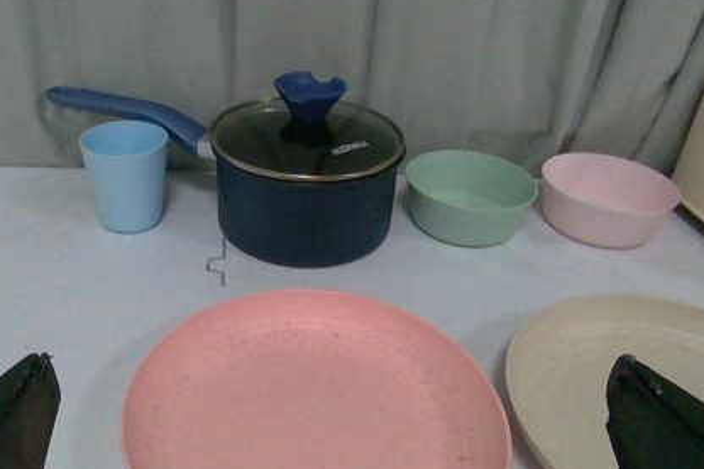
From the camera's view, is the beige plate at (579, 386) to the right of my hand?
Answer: Yes
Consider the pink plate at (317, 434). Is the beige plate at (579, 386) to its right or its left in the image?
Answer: Right
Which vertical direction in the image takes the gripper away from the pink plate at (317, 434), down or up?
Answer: Up
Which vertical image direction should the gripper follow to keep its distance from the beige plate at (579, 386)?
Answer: Up
